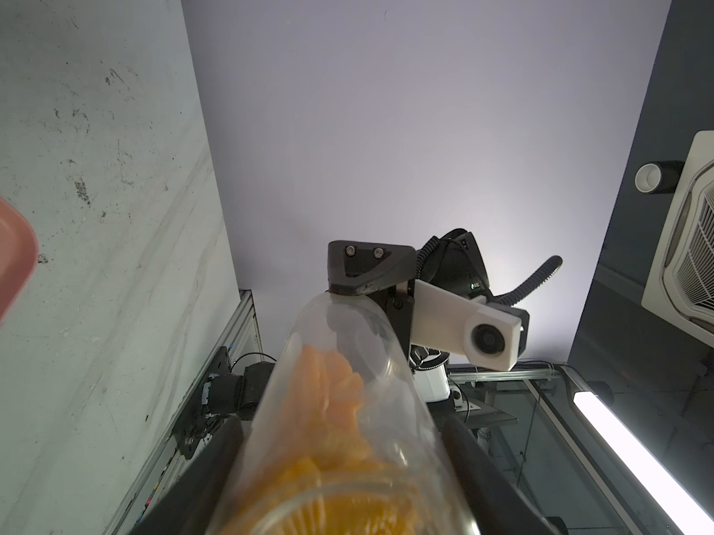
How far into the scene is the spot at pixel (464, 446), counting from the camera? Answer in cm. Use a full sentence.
In camera coordinates, the spot at pixel (464, 446) has a depth of 8.2 cm.
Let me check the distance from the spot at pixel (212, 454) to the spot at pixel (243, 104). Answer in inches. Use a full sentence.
Between the spot at pixel (212, 454) and the spot at pixel (243, 104), the distance is 28.5 in.
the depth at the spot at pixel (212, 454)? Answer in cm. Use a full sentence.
From where the picture was taken, the spot at pixel (212, 454) is about 7.6 cm away.
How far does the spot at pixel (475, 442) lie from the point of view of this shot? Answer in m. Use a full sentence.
The spot at pixel (475, 442) sits 0.083 m from the camera.
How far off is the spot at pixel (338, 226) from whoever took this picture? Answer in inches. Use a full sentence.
In this image, the depth of the spot at pixel (338, 226) is roughly 30.2 in.
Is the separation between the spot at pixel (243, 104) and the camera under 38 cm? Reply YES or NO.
NO
